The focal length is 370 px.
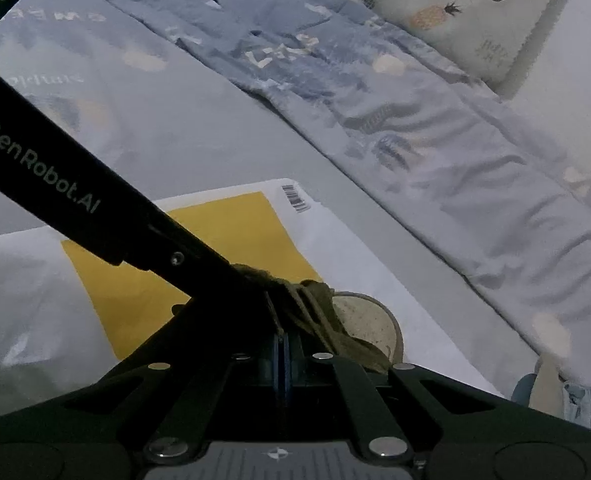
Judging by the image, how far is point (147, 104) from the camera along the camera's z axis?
421 millimetres

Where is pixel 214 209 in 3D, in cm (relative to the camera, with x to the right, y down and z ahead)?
(-6.8, -2.6, 31.1)

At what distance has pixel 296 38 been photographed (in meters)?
0.886

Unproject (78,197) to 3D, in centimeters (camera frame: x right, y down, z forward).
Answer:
(-5.3, -1.1, 8.0)

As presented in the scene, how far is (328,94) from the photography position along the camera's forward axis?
73.5 centimetres

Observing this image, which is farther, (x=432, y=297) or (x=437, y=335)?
(x=432, y=297)

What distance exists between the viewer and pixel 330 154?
1.876 feet

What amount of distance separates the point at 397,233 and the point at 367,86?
404 mm

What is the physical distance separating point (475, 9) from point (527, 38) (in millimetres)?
198

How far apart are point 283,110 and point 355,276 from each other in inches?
14.05

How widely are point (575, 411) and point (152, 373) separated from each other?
0.384 m

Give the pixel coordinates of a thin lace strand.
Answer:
[274,312]

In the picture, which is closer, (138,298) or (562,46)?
(138,298)

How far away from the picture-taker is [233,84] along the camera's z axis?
605 mm

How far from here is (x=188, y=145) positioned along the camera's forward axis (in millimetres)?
396

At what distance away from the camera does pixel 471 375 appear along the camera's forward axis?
324 mm

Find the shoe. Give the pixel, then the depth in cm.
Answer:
(367, 317), 27.1 cm

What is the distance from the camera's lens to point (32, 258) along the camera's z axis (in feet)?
0.626

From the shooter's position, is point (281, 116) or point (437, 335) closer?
point (437, 335)
